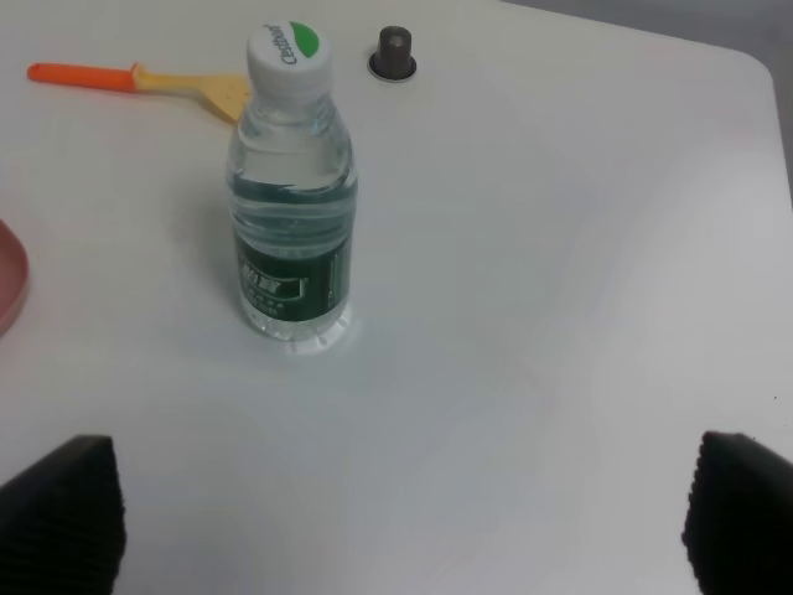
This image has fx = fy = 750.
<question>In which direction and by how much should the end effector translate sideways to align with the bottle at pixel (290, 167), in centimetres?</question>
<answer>left: 4</answer>
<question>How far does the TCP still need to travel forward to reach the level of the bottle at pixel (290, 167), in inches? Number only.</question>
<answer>8</answer>
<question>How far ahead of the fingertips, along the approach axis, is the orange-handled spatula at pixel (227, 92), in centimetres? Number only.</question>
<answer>43</answer>
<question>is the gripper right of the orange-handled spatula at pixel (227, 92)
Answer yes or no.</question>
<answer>yes</answer>
